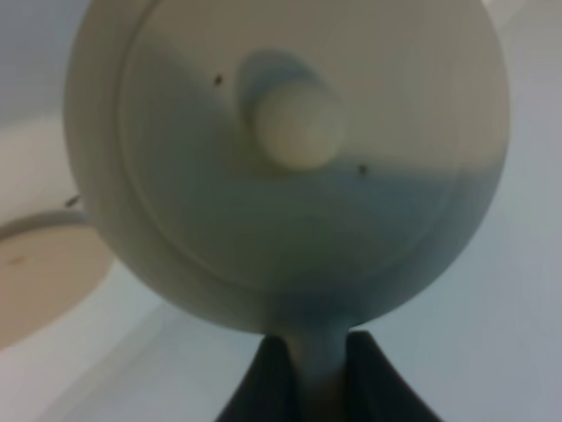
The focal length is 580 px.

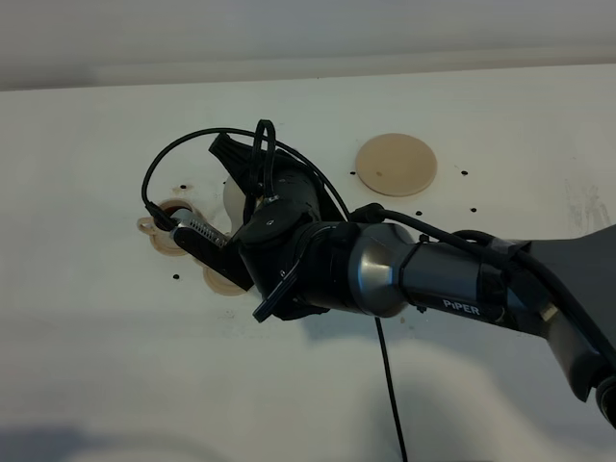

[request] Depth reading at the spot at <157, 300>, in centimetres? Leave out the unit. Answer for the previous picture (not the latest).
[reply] 45.6
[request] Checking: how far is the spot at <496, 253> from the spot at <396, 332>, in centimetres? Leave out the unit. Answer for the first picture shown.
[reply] 10.0
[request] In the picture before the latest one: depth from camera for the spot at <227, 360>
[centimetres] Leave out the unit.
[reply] 49.5
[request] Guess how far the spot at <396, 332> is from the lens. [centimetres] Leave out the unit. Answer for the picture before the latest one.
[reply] 46.0
